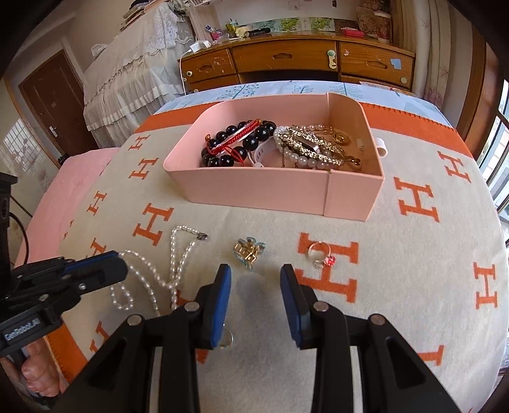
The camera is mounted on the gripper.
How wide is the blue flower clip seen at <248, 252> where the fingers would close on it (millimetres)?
19 mm
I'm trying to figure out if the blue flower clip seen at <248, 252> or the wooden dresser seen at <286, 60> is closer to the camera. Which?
the blue flower clip
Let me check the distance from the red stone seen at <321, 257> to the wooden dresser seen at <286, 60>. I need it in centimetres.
90.7 cm
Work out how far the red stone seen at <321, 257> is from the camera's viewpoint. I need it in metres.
0.131 m
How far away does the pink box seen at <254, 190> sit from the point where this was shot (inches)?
5.7 in
